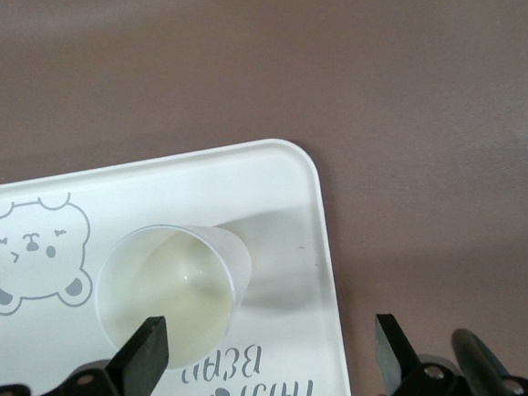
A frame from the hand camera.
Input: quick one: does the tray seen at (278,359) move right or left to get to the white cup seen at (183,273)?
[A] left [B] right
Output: A
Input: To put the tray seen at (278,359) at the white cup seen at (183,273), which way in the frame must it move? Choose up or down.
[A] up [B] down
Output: A
